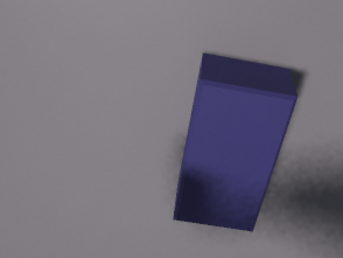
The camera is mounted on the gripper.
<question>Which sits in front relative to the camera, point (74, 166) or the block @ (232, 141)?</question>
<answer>Should be the block @ (232, 141).</answer>
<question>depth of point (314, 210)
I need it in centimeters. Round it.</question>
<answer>Its depth is about 17 centimeters.</answer>
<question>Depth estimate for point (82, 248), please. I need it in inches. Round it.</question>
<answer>8 inches, roughly.</answer>
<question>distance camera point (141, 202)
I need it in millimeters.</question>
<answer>Approximately 179 millimeters.</answer>
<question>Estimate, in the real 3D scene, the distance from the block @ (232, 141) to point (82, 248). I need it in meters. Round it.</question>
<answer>Close to 0.10 meters.</answer>
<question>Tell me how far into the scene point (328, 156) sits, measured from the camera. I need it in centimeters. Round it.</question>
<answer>It's about 16 centimeters away.</answer>
